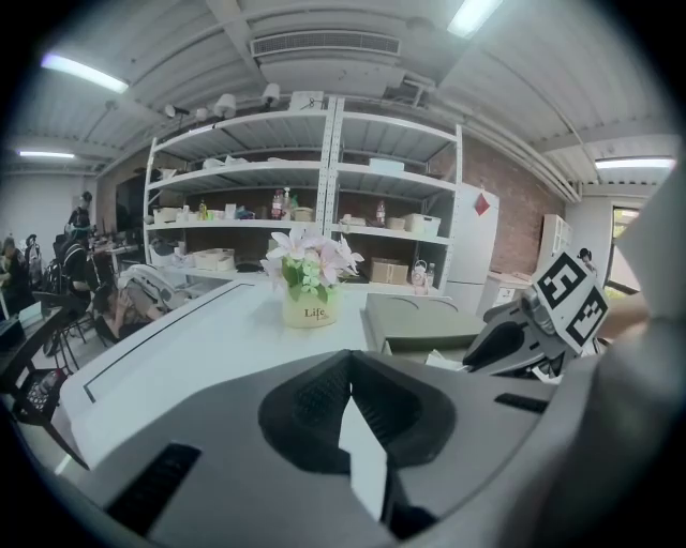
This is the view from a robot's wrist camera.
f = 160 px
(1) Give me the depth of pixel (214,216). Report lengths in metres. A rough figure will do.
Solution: Close to 1.09 metres.
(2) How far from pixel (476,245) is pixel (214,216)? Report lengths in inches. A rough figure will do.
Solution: 89 inches or so.
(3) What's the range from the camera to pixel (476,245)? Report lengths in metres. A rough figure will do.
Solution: The camera is 1.19 metres from pixel (476,245).
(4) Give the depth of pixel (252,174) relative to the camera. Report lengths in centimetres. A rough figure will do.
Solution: About 111 centimetres from the camera.
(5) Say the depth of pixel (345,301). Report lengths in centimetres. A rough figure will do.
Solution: Its depth is about 46 centimetres.
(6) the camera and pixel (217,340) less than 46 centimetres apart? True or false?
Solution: true
